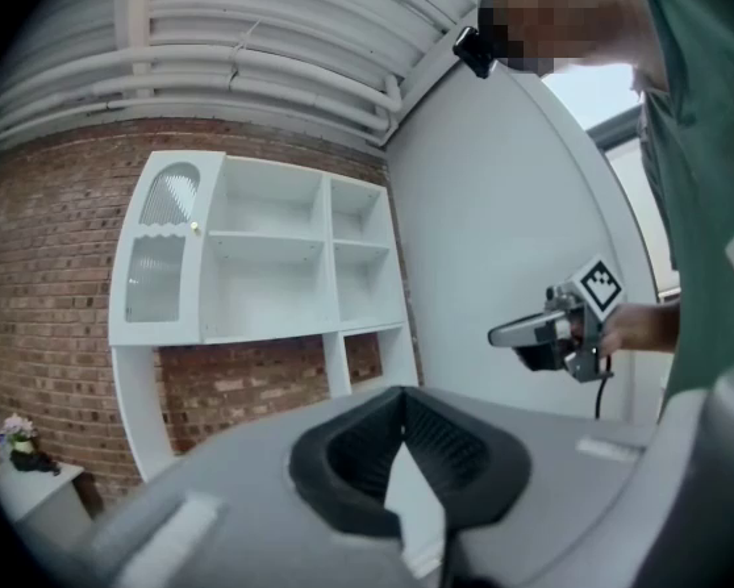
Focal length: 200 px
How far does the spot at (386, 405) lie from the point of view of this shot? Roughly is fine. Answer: 9cm.
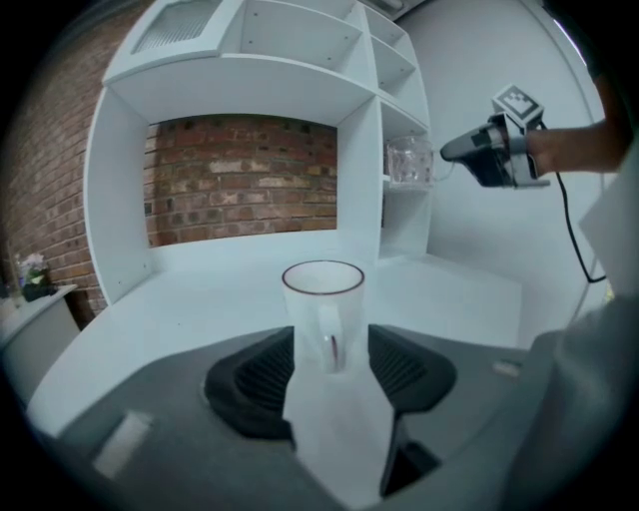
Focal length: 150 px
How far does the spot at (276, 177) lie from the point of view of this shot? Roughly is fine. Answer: 53cm.
